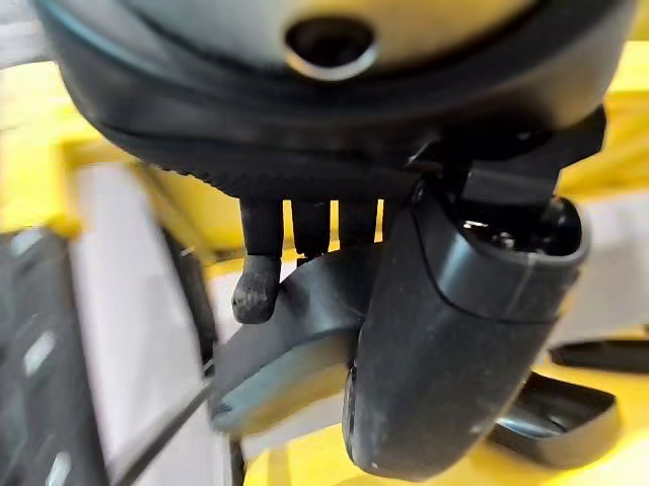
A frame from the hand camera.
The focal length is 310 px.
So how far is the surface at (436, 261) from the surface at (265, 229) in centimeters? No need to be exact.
approximately 8 cm
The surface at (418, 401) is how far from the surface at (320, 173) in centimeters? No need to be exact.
approximately 6 cm
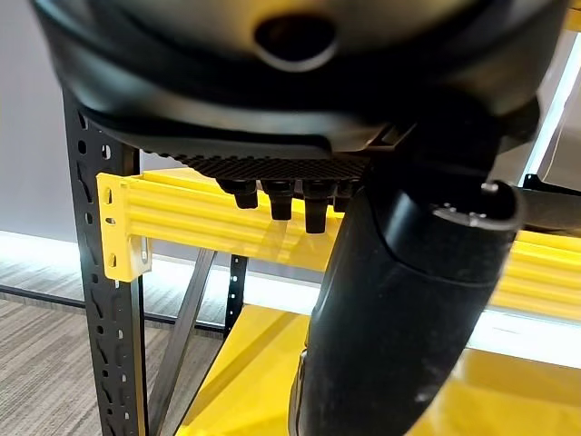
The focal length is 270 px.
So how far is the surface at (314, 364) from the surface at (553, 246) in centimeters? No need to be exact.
approximately 27 cm
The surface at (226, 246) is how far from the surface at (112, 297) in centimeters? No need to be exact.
approximately 15 cm
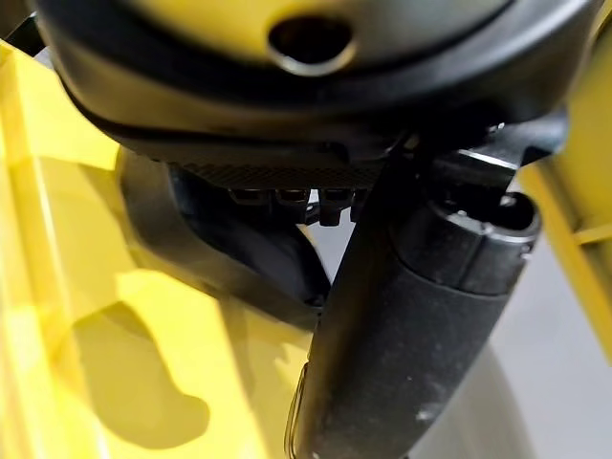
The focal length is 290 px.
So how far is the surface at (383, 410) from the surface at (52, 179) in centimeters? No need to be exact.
approximately 16 cm
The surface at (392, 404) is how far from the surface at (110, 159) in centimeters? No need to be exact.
approximately 19 cm
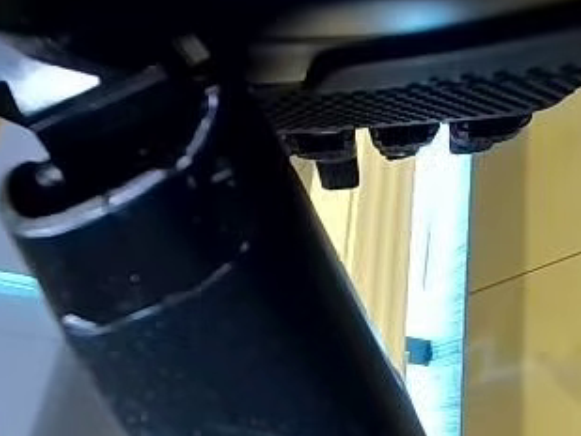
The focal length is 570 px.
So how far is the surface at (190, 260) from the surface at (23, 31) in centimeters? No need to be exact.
approximately 3 cm
